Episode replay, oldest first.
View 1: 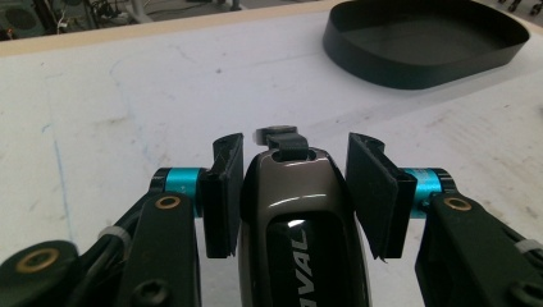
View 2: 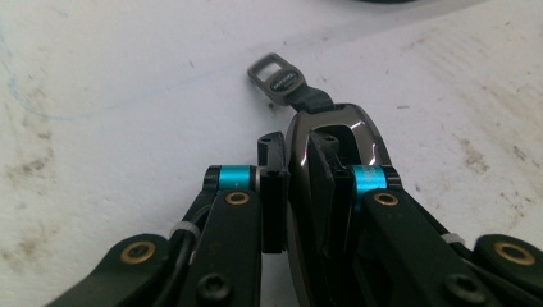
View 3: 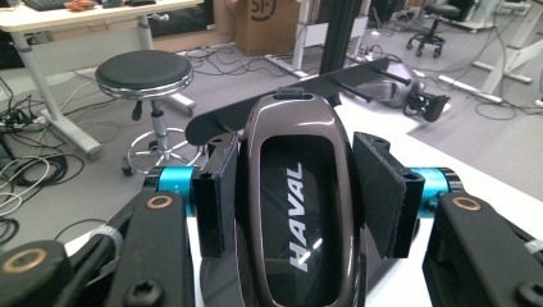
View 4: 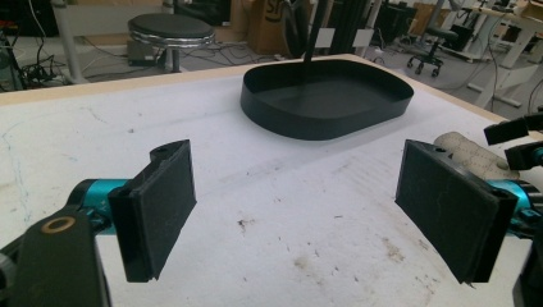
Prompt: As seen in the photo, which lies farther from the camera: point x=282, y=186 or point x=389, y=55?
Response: Point x=389, y=55.

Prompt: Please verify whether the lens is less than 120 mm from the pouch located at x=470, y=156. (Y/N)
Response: N.

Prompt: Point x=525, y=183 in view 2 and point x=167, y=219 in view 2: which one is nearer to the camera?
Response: Point x=167, y=219 in view 2.

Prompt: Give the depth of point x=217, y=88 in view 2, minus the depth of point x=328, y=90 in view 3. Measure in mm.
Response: -113 mm.

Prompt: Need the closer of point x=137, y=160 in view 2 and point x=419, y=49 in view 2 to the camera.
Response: Point x=137, y=160 in view 2.

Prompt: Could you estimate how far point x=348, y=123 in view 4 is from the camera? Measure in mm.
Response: 333 mm.

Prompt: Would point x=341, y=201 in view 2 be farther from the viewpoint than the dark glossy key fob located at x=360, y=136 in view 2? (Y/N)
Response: N.

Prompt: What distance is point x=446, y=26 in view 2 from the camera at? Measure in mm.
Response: 224 mm.

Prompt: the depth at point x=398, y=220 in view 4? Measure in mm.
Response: 239 mm.

